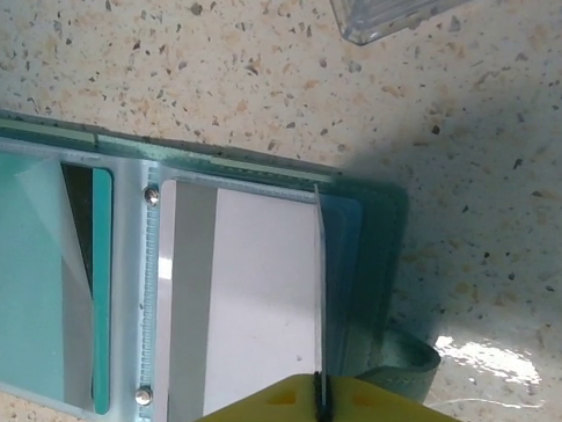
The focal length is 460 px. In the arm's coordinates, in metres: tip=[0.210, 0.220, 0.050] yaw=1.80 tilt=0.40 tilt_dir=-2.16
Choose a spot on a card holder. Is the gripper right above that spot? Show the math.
Card holder: at (66, 206)
Where the gripper would land: (364, 329)
Gap right in the picture ≈ -0.097 m
Gap up in the picture ≈ 0.035 m
Picture right, in the arm's axes = (cos(yaw), sin(yaw)) = (cos(1.80), sin(1.80)) = (-0.227, 0.974)
Picture up, in the arm's axes = (-sin(yaw), cos(yaw)) = (-0.974, -0.227)
Move = gap right × picture right + gap up × picture up = -0.097 × (-0.227, 0.974) + 0.035 × (-0.974, -0.227) = (-0.012, -0.102) m
Goal = tip + move = (0.210, 0.220) + (-0.012, -0.102) = (0.198, 0.118) m
Length of the move = √((-0.012)² + (-0.102)²) = 0.103 m
Lined up (within 0.02 m)? 0.103 ≥ 0.02, so no
